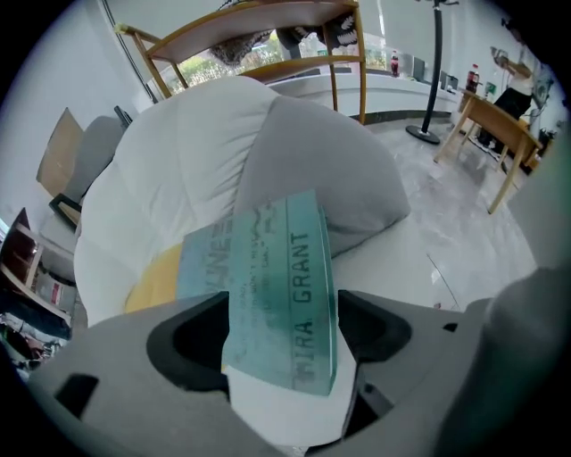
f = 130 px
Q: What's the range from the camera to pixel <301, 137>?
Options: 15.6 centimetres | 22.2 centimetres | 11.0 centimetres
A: 15.6 centimetres
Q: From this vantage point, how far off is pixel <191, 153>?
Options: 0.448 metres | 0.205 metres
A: 0.205 metres
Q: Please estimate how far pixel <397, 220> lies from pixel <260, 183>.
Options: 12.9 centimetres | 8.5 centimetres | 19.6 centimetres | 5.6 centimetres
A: 19.6 centimetres
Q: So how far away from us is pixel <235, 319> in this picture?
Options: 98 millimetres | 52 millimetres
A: 98 millimetres
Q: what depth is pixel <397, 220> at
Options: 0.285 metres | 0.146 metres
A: 0.146 metres
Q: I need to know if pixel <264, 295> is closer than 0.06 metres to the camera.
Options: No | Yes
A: No
